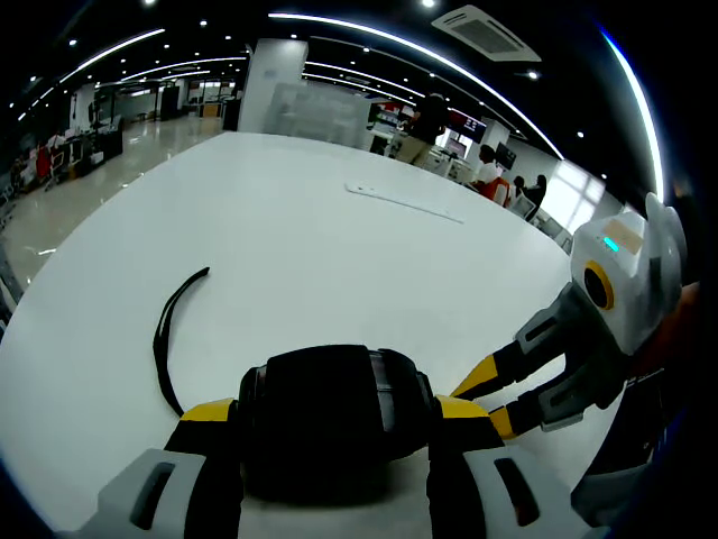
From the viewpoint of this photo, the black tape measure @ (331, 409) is 2.6 in away.
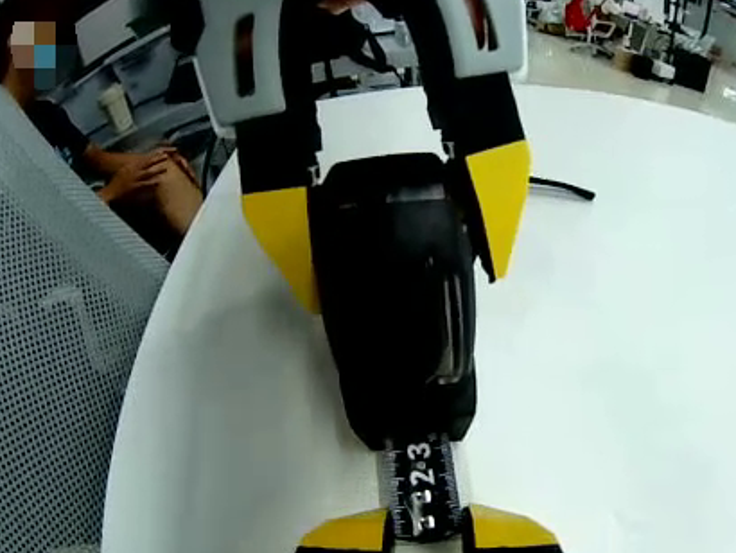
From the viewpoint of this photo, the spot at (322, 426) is 5.8 in away.
